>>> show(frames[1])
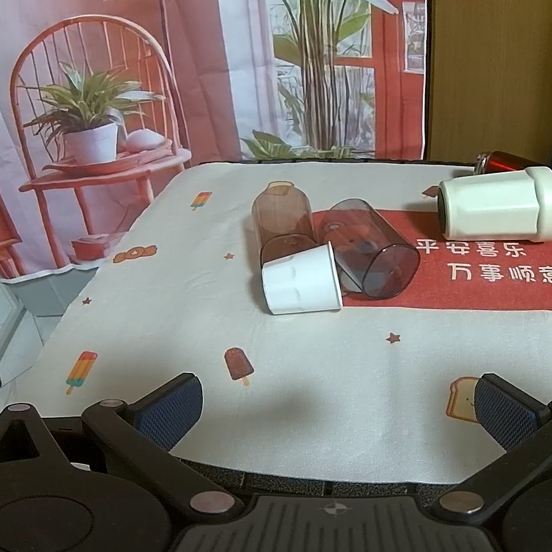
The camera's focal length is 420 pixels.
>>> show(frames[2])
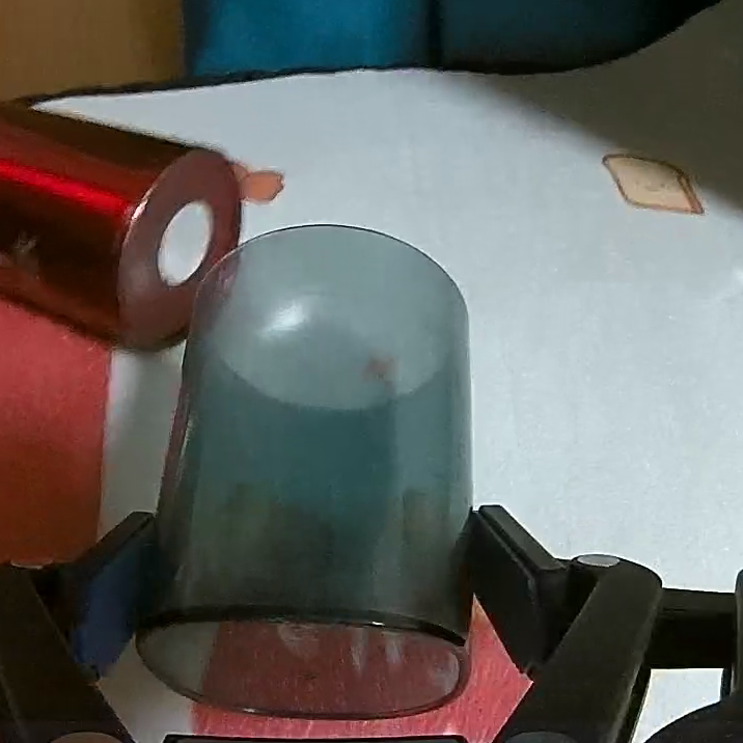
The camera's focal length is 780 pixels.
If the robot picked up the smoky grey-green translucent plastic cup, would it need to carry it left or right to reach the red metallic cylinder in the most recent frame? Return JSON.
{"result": "left"}
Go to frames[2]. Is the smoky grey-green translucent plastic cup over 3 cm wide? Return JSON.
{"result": true}
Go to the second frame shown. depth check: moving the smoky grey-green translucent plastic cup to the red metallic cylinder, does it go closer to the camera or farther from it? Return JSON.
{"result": "farther"}
